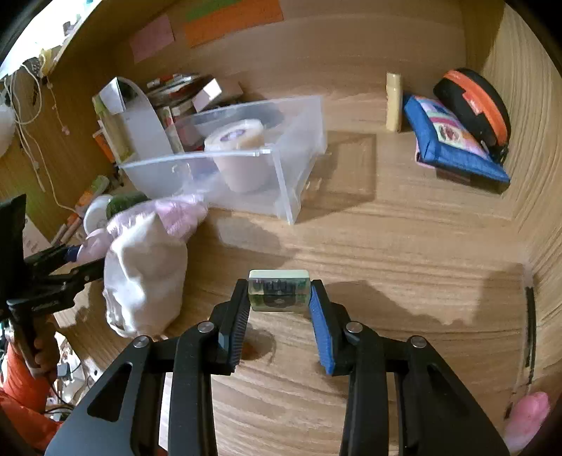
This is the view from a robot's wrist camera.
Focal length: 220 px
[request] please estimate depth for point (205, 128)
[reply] ~339 millimetres
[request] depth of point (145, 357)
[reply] ~53 millimetres
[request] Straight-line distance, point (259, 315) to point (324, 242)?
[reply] ~80 millimetres
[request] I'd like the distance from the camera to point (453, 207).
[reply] ~172 millimetres
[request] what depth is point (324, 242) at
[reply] ~179 millimetres
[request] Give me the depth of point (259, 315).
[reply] ~146 millimetres
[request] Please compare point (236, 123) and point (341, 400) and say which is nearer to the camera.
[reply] point (341, 400)
